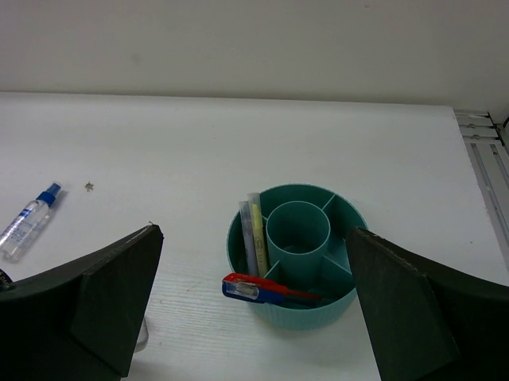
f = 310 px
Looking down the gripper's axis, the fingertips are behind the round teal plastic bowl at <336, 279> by 5.6 centimetres.
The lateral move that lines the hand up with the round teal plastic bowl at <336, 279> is 8.5 centimetres right.
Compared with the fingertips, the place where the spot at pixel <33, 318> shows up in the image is lower.
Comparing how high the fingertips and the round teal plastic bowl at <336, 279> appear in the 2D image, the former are higher.
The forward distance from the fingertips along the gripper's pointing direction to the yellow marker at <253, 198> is 13.4 centimetres.
